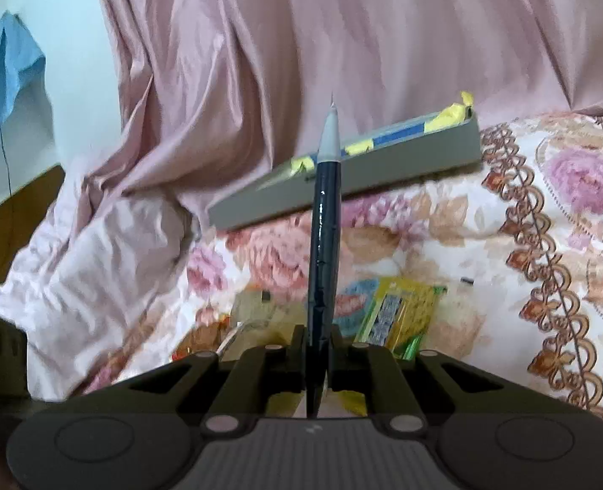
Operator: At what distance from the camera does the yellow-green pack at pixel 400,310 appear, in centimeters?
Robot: 21.2
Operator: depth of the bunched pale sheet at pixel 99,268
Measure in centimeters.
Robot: 41.3
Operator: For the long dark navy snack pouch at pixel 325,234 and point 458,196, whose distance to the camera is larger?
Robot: point 458,196
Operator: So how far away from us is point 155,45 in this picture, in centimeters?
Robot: 50.5
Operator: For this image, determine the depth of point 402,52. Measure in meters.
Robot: 0.447
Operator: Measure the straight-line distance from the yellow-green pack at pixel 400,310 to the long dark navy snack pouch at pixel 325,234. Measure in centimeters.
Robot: 12.9
